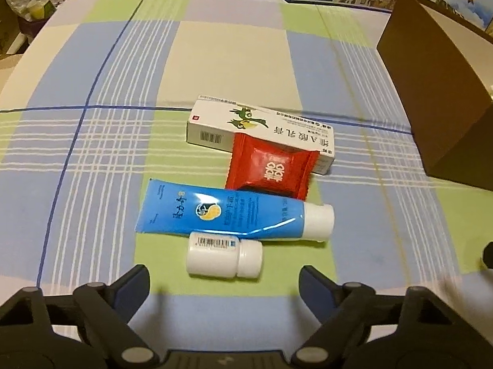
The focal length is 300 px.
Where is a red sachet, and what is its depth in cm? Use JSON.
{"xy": [270, 171], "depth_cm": 22.2}
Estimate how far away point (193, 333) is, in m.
0.179
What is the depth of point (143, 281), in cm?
13.1
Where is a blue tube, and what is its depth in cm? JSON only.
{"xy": [228, 216], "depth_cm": 21.2}
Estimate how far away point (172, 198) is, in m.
0.223
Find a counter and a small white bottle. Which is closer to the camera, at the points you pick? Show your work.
Counter: pixel (241, 44), depth: about 33.5 cm
Small white bottle: pixel (222, 259), depth: about 18.2 cm
Compare the depths: 18.2 < 33.5
Answer: small white bottle
